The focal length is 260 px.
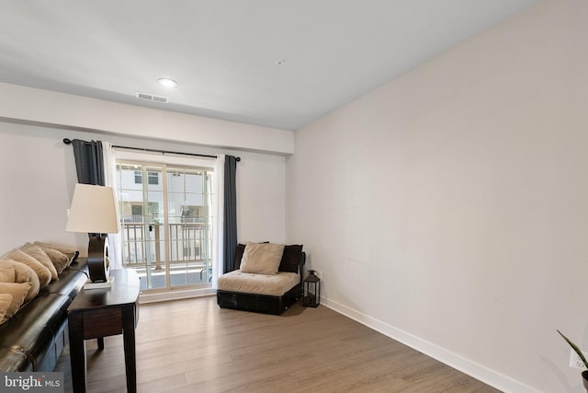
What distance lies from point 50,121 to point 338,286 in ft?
13.5

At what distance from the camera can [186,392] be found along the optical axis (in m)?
1.88

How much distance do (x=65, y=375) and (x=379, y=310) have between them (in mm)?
2912

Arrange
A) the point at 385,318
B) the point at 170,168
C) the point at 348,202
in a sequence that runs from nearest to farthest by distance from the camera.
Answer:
the point at 385,318 < the point at 348,202 < the point at 170,168

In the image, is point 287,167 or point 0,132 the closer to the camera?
point 0,132

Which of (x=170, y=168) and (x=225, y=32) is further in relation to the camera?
(x=170, y=168)

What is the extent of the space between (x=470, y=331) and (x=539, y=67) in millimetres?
2017

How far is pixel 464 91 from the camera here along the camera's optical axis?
2172 millimetres

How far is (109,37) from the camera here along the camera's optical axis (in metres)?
2.09

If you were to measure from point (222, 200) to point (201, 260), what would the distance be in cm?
111

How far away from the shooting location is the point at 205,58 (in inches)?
94.0

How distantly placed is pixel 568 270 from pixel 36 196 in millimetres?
5133

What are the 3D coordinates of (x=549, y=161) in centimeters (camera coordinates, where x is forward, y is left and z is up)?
(170, -169, 23)

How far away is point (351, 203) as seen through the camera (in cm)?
334

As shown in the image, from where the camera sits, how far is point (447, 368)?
2.19 meters

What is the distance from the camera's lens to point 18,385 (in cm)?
118

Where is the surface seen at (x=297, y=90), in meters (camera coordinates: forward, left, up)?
(3.04, -0.04, 1.25)

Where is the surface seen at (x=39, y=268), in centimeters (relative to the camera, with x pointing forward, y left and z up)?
(203, 200, -56)

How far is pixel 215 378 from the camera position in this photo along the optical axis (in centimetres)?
204

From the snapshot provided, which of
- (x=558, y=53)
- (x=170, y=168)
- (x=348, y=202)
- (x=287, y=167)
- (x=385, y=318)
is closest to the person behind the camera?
(x=558, y=53)

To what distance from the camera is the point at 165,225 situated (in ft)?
13.0

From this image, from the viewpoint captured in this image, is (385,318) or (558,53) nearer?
(558,53)

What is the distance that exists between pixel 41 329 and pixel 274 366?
1624 millimetres
